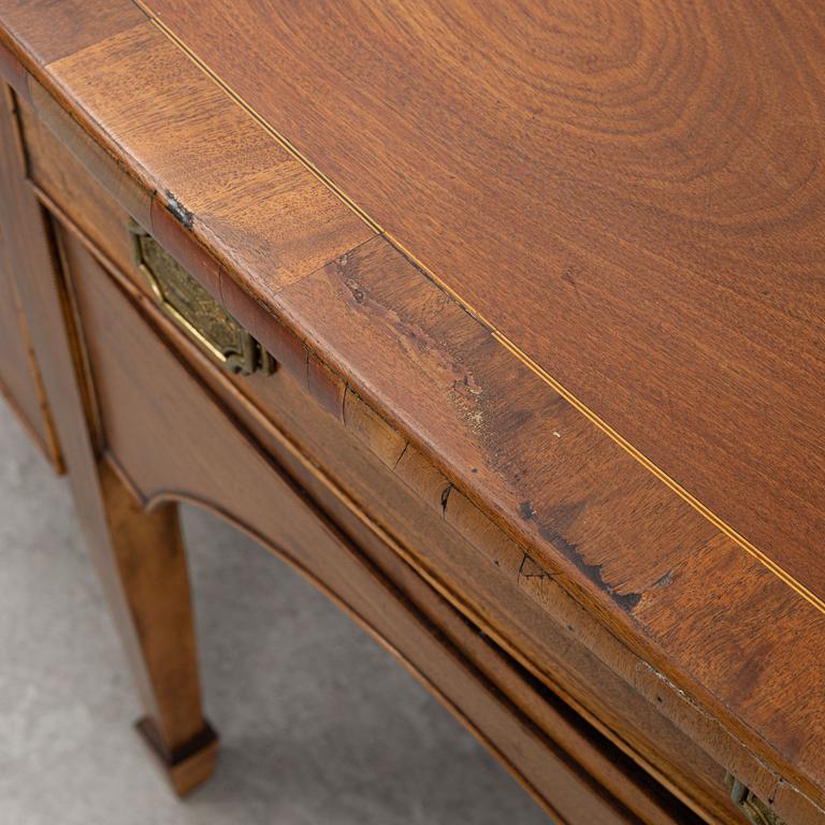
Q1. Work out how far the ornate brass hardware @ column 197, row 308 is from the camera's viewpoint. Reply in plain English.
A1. 70 cm, roughly.

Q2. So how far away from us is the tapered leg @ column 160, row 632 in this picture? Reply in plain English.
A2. About 110 cm from the camera.

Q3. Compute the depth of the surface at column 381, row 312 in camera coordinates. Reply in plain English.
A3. Around 62 cm.

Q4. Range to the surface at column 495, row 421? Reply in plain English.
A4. Somewhere near 60 cm.

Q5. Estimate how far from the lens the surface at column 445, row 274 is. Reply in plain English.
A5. Estimated at 62 cm.

